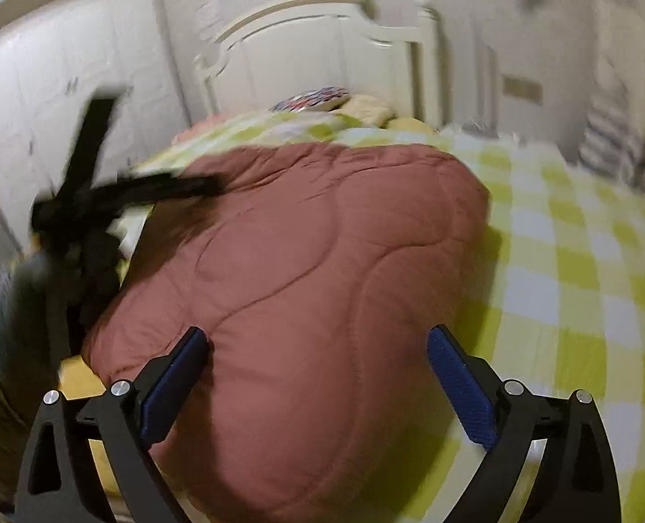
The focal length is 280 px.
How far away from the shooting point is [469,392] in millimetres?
76

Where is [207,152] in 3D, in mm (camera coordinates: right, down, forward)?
(-220, -209, 476)

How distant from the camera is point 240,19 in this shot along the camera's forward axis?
1.149 meters

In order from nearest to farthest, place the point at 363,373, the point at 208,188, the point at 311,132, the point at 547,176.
the point at 363,373 → the point at 208,188 → the point at 547,176 → the point at 311,132

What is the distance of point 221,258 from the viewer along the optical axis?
160 millimetres

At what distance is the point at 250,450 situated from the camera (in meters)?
0.085

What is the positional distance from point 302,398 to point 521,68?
128.7 centimetres

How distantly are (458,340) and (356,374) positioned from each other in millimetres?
119

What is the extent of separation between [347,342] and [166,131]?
251.5 centimetres

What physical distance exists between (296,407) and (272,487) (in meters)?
0.035

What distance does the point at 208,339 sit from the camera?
0.121 meters

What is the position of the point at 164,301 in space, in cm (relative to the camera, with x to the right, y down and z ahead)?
(-9.6, 2.5, 15.2)

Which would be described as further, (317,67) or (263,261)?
(317,67)

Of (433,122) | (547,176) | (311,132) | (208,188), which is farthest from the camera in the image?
(433,122)

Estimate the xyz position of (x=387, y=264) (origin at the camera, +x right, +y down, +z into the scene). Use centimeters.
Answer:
(3.4, 0.1, 14.3)

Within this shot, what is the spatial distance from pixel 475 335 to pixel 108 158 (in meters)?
2.423

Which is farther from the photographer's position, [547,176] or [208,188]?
[547,176]

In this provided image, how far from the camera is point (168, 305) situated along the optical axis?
0.149 m

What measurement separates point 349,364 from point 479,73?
4.109ft

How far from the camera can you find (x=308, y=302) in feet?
0.413

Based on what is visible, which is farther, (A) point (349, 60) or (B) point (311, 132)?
(A) point (349, 60)

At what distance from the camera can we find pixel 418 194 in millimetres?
182

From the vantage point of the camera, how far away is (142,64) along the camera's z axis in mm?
1497
